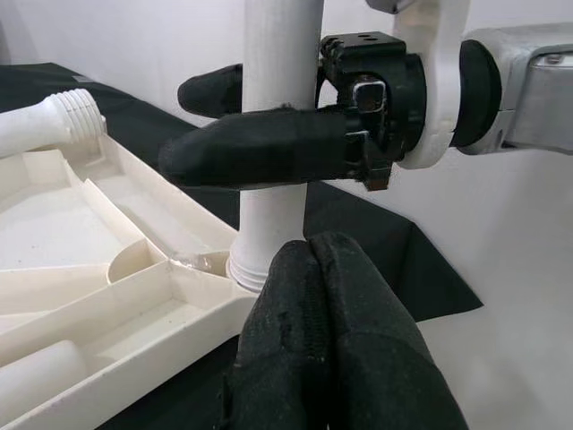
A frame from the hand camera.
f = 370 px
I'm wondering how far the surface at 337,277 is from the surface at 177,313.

18.7 centimetres.

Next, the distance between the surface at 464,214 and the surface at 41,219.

38.5 centimetres.

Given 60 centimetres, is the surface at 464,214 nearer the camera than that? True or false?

True.

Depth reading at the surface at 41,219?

29.6 centimetres.

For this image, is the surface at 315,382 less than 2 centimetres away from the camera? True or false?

False.

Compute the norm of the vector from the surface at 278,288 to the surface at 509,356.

43.3 centimetres.

